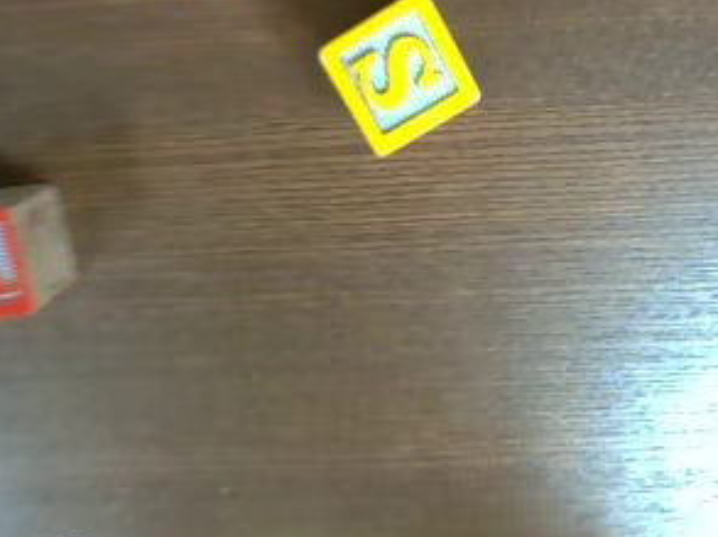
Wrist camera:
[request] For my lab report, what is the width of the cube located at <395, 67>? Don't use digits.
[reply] three centimetres
